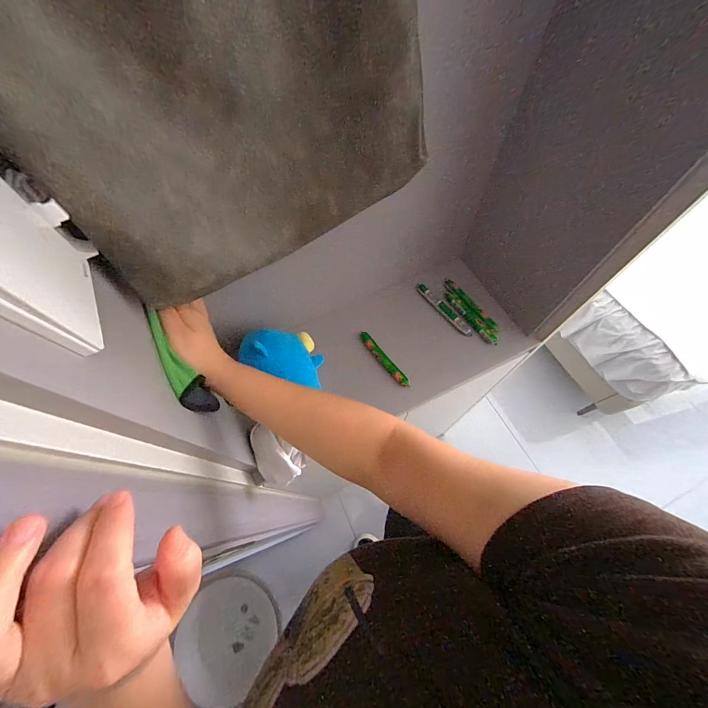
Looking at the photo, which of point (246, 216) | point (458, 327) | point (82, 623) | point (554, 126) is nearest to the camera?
point (82, 623)

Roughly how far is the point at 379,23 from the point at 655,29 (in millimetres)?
333

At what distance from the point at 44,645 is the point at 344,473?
0.25 m

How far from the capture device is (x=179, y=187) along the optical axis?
0.853ft

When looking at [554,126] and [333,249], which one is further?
[333,249]

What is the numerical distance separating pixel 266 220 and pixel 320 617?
35.9 cm

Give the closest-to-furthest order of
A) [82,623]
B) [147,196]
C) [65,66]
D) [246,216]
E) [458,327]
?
[82,623]
[65,66]
[147,196]
[246,216]
[458,327]

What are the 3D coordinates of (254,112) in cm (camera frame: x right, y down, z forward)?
(-8.3, -20.0, 26.1)

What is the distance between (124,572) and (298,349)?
408mm

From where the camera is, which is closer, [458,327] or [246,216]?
[246,216]

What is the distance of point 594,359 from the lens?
123.6 centimetres

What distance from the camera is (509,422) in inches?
80.26

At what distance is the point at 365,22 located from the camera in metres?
0.24

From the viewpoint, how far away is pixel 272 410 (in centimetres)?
35.8

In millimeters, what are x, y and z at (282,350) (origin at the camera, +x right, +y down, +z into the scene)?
(-117, -7, 521)

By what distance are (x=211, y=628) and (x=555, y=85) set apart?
1.82 metres

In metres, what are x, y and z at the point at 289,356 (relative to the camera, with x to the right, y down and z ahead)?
(-0.106, 0.004, 0.523)

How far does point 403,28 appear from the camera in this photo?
24.1cm

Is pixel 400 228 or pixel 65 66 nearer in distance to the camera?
pixel 65 66

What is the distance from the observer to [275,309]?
0.69 meters

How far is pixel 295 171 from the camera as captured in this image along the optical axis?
31.5 cm

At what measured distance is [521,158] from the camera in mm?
514

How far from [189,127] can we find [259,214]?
0.10 meters
